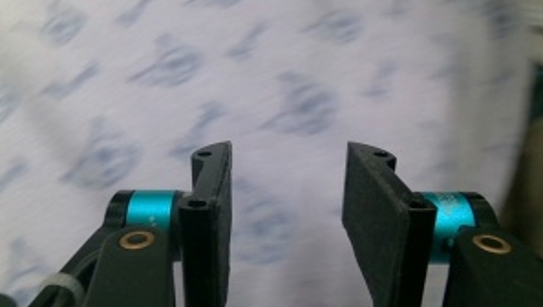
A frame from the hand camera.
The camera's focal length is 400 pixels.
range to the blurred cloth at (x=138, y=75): 0.170 m.
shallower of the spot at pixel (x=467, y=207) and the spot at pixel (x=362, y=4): The spot at pixel (x=467, y=207).
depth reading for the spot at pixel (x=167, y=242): 0.068 m.
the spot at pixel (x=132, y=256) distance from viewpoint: 0.064 m.
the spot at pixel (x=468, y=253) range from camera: 0.069 m.
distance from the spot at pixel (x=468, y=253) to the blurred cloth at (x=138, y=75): 0.146 m.
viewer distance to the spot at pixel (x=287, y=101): 0.167 m.
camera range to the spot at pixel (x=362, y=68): 0.179 m.
